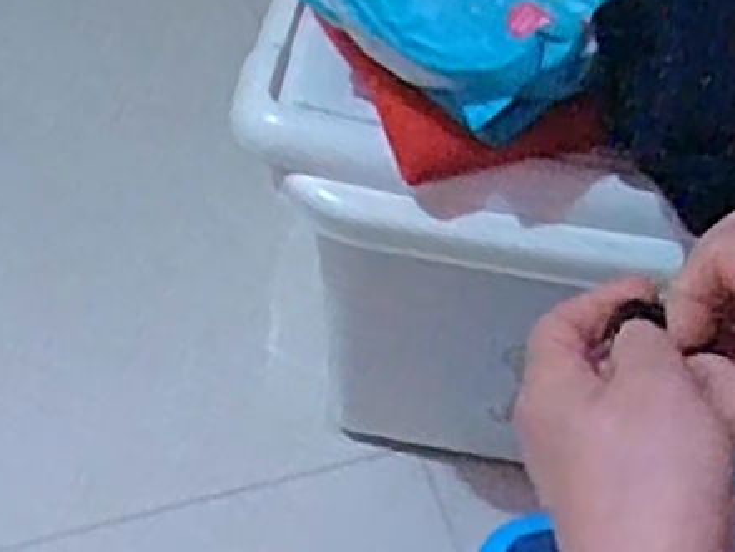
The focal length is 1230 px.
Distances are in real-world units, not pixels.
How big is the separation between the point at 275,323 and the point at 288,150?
0.29 meters

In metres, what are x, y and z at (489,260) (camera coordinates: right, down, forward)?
(0.062, -0.008, 0.628)

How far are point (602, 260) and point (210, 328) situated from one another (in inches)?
15.55

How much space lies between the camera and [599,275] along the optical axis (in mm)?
625

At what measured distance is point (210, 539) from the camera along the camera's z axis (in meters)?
0.83

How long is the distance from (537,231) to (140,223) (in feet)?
1.50

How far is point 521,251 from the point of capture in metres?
0.62

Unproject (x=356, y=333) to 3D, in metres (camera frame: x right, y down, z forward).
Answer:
(-0.006, 0.034, 0.743)

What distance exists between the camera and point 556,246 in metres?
0.62

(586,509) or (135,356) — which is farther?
(135,356)

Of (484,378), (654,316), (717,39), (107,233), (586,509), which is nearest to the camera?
(586,509)

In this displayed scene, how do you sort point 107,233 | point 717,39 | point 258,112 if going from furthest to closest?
point 107,233, point 258,112, point 717,39

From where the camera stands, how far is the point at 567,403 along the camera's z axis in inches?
14.40

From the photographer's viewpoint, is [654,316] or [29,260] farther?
[29,260]

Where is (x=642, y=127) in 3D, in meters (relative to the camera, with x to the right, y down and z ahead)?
(0.140, -0.076, 0.619)

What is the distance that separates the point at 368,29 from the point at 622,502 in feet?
1.02

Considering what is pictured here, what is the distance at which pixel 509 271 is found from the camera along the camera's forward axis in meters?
0.63

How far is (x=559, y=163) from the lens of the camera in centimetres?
62.9

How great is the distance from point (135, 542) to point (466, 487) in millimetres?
221

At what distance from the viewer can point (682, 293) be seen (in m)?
0.41

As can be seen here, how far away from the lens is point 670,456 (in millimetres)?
335

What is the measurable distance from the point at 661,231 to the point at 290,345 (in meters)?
0.37
